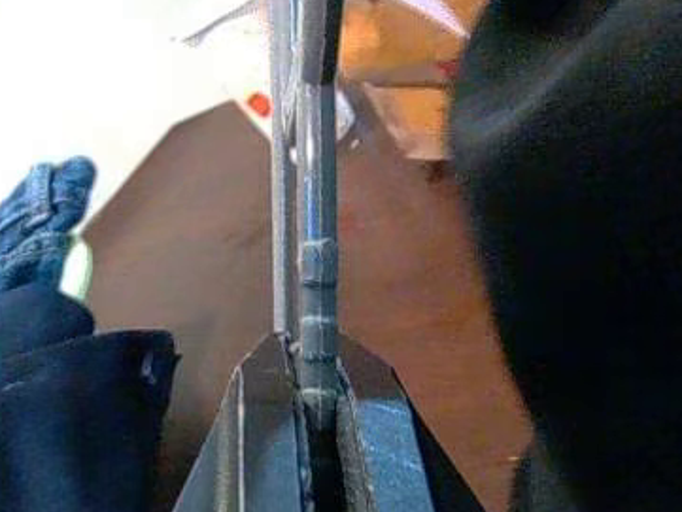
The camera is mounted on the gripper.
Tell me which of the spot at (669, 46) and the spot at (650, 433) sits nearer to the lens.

the spot at (669, 46)

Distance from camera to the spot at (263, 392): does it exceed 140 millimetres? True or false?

false

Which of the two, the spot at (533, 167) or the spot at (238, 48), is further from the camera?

the spot at (238, 48)

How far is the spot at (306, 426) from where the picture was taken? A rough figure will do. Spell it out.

eighty-five millimetres

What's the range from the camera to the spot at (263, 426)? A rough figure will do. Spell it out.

eighty-one millimetres

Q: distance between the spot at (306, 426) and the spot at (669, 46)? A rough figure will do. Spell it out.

fifty-five millimetres

